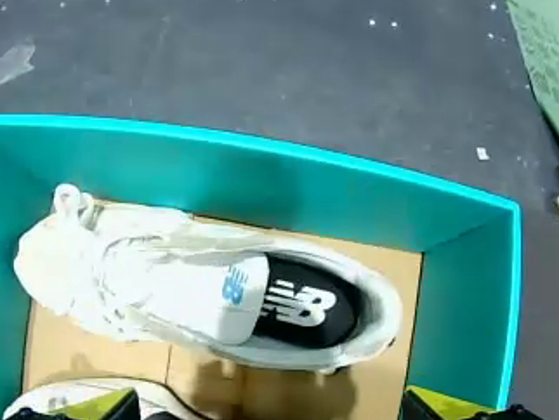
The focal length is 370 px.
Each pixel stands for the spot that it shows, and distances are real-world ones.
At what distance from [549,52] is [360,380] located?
7.329 ft

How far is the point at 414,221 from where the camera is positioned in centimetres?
25.1

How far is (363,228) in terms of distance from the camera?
0.932 feet

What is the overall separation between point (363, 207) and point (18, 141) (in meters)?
0.245

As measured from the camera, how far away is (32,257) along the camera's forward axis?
24.8 centimetres

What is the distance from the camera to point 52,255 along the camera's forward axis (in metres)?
0.253

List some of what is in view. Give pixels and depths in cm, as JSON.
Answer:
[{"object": "shoebox", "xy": [231, 150], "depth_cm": 19.8}]

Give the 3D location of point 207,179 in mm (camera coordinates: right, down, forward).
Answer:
(-47, -21, 241)

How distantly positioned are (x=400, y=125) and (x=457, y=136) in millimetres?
249

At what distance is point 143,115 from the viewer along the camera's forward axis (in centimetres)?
117.5

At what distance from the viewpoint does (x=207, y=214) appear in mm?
307

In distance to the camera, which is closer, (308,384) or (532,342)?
(308,384)

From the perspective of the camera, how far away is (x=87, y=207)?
289mm

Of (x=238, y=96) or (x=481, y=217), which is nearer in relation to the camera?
(x=481, y=217)

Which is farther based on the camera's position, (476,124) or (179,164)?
(476,124)

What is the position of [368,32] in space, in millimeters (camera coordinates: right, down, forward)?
(369, -754, 1387)

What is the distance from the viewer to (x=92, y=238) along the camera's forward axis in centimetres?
26.8

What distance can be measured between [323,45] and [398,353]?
4.237 feet
